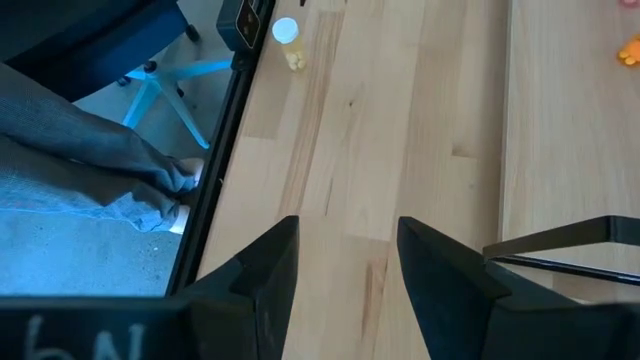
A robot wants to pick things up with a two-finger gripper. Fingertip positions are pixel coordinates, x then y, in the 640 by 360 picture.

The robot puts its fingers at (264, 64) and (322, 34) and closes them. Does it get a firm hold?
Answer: Yes

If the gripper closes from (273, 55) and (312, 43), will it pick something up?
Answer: Yes

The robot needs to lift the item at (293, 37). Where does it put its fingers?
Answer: [[272, 55], [311, 38]]

